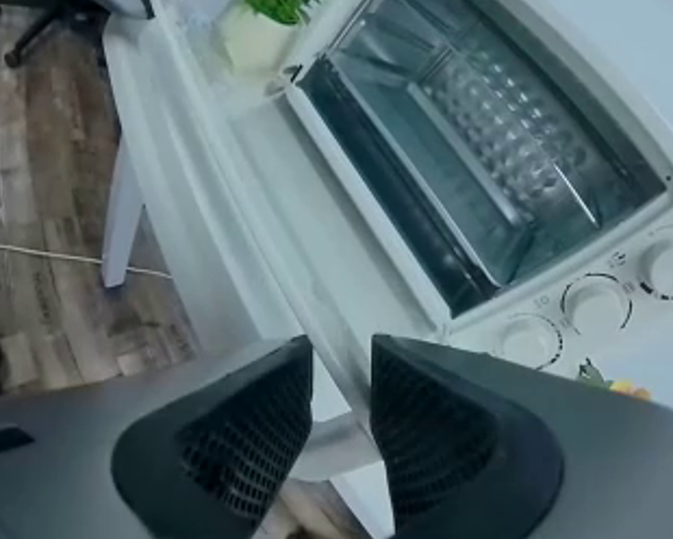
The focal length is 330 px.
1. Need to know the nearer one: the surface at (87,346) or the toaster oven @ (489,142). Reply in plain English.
Pretty sure it's the toaster oven @ (489,142).
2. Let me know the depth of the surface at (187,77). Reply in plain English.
Close to 13.5 centimetres.
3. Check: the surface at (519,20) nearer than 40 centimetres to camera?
yep
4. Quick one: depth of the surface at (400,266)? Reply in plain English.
About 32.3 centimetres.
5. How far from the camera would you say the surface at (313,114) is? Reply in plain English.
34.2 centimetres, roughly.
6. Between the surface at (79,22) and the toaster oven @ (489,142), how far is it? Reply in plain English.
Roughly 168.6 centimetres in a straight line.
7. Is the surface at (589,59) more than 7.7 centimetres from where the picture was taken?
yep
